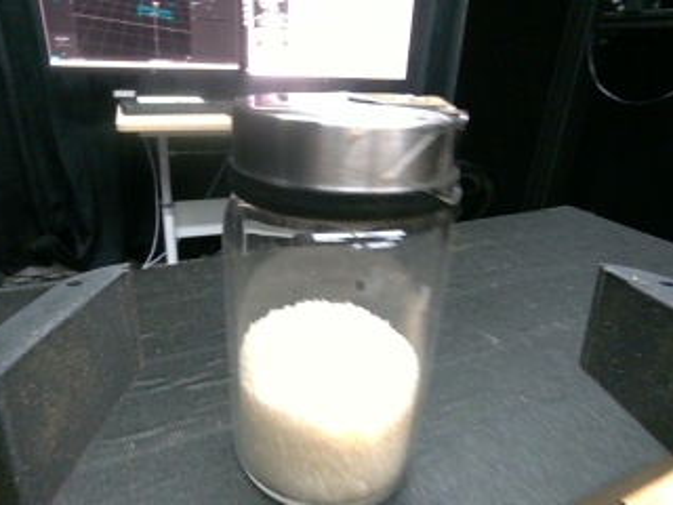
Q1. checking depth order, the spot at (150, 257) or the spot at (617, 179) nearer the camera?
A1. The spot at (617, 179).

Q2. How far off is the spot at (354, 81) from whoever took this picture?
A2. Approximately 6.4 feet.

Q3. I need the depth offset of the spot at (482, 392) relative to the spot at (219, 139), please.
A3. Approximately -5.7 feet.

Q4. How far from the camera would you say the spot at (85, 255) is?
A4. Approximately 6.2 feet.

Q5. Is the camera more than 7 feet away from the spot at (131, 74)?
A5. No.

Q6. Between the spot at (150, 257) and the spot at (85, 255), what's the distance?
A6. Approximately 0.9 feet.

